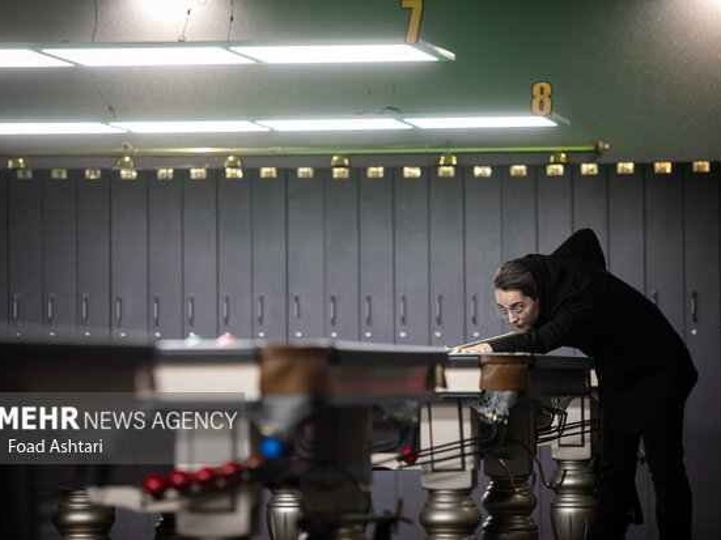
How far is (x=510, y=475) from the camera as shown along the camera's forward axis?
8.93 m

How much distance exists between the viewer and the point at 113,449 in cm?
540

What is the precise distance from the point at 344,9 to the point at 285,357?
13.7 m

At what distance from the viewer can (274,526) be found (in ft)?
36.5

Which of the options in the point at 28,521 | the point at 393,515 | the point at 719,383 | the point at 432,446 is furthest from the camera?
the point at 719,383

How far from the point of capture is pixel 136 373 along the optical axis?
5.11 metres

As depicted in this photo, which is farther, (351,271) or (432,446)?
(351,271)

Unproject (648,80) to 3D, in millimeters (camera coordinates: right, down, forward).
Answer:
(2205, -1453, 18033)

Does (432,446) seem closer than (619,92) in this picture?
Yes

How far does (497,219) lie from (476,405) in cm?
963

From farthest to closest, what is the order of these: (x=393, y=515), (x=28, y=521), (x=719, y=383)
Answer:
(x=719, y=383)
(x=393, y=515)
(x=28, y=521)

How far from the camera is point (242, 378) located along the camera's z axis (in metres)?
5.04

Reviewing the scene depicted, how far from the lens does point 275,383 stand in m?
5.01

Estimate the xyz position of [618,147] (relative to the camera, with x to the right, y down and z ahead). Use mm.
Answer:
(1953, -932, 17833)

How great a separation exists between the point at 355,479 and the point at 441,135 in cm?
1211

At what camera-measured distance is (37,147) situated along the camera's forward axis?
18.4m

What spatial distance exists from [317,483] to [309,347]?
2.21ft

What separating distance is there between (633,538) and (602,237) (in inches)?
85.5

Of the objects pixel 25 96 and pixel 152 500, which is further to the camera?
pixel 25 96

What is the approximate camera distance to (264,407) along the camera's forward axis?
16.5 feet

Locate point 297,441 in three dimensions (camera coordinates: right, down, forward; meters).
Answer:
(-0.14, 0.38, 5.21)

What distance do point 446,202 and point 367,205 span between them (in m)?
0.59

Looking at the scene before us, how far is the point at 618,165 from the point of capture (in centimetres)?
1695
